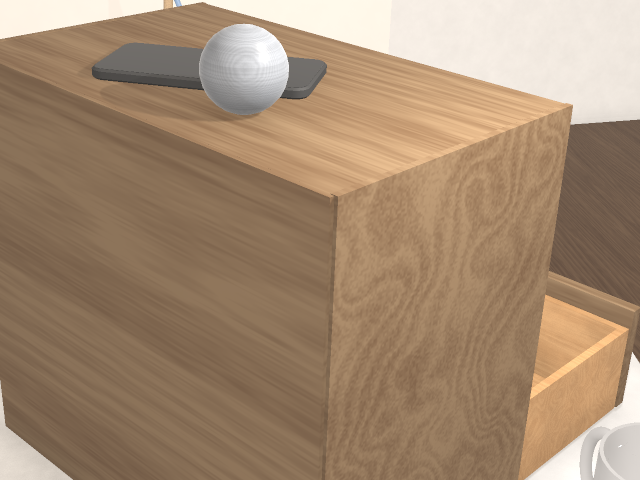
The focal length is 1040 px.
How do point (466, 5) and point (162, 474) compare, which is closer to the camera?

point (162, 474)

How far is the ball located at (243, 69) from me, looking through this camera (cm)? Just the number.

63.6

how much further back is point (615, 415) compared to point (474, 410)
Answer in cm. Just the number.

23.4

checking depth order, point (617, 400) or point (242, 102) nearer the camera?

point (242, 102)

The ball located at (243, 69) from point (474, 410), distance (cm)? Just the number.

30.3

Range to point (246, 103) (cm)? Just the number.

64.8

distance from point (617, 400) to point (246, 103) (cm)? Just the number.

52.8

